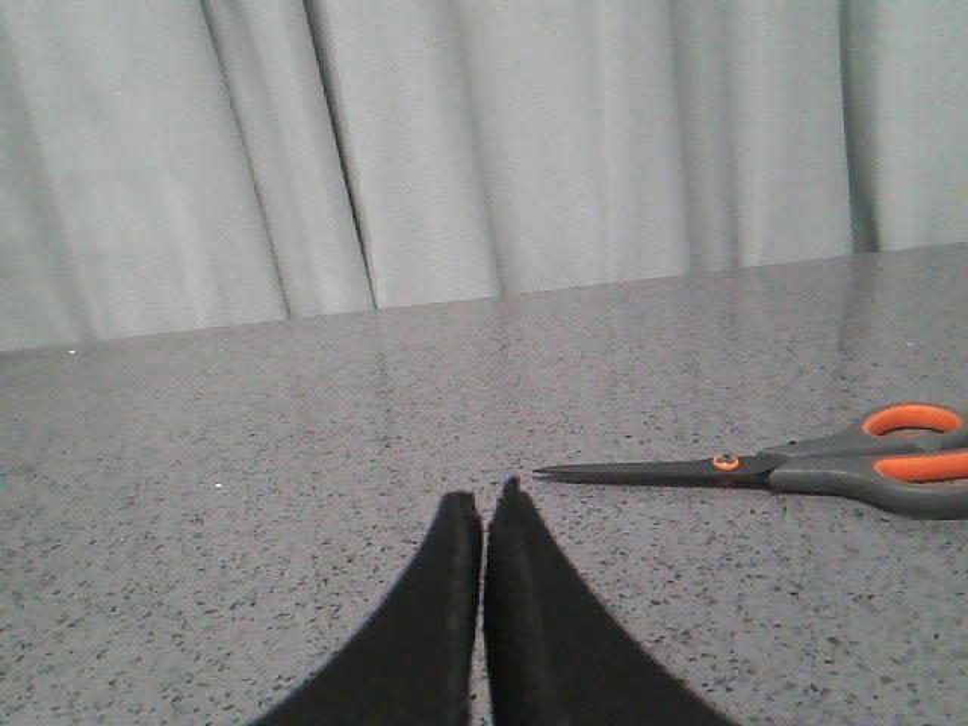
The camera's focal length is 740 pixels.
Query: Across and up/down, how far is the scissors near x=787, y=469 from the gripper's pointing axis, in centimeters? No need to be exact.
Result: It's 12 centimeters to the right and 8 centimeters down in the gripper's frame.
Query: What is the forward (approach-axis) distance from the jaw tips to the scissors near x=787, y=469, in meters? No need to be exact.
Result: Close to 0.16 meters.
